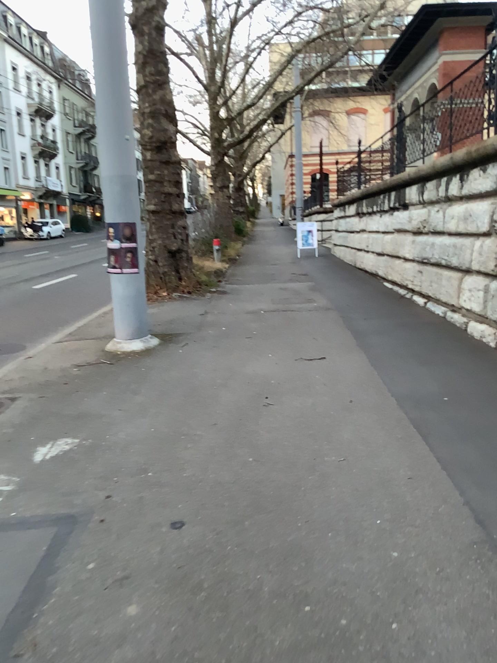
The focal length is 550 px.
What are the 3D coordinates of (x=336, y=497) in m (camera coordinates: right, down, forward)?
(0.48, 0.94, 2.96)

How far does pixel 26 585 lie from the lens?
2.40 meters

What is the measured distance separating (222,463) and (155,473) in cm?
42

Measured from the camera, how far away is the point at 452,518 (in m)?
2.69

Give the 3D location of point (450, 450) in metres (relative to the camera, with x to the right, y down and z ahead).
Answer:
(1.25, 0.78, 3.38)

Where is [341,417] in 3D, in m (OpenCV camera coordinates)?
(0.69, 0.68, 4.03)

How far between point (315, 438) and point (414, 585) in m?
1.53

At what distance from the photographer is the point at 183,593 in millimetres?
2283

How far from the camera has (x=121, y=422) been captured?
4.18m

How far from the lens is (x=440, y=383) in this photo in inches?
179

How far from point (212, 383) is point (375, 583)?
282 cm

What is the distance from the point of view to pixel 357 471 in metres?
3.22

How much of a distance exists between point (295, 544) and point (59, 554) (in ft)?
3.68

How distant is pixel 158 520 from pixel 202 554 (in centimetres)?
40

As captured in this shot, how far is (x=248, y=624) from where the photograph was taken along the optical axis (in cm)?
210

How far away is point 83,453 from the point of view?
369 centimetres

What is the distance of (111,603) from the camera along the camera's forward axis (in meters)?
2.25
